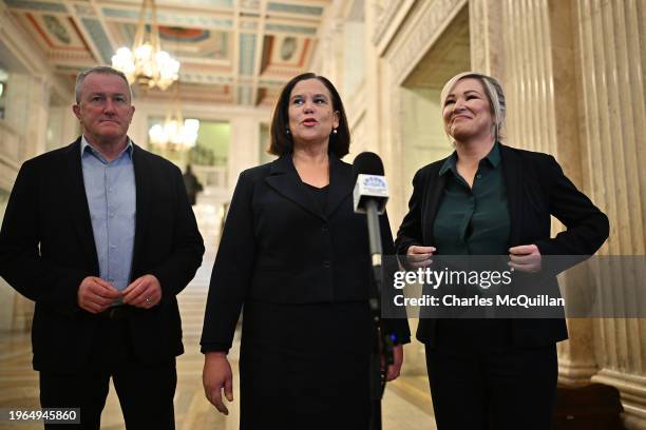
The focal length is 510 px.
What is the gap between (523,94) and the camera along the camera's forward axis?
131 inches

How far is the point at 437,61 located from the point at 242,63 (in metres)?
7.82

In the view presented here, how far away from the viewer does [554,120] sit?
9.83 feet

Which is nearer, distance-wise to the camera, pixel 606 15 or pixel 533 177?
pixel 533 177

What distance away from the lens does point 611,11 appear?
265 centimetres

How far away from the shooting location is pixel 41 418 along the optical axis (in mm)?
1616

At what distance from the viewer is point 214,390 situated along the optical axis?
4.72 feet

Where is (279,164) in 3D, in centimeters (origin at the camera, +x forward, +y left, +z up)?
(161, 14, 16)

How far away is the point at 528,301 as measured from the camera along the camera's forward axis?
1.40m

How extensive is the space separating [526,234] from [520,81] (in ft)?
7.42

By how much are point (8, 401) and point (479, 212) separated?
4.04 meters

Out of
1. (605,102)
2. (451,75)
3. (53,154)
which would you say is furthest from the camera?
(451,75)

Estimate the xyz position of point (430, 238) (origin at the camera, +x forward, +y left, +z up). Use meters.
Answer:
(1.56, -0.33, -0.07)

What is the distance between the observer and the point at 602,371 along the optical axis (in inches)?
105

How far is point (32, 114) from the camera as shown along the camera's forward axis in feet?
37.9

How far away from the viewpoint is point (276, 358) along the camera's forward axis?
4.75ft

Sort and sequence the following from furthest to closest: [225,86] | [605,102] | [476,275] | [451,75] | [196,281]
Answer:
[225,86], [196,281], [451,75], [605,102], [476,275]

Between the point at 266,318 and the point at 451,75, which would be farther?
the point at 451,75

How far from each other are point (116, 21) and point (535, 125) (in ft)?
31.1

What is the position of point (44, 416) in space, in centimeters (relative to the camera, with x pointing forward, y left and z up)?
(152, 82, -60)

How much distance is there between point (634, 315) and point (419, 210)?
1472mm

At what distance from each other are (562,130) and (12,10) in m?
10.4
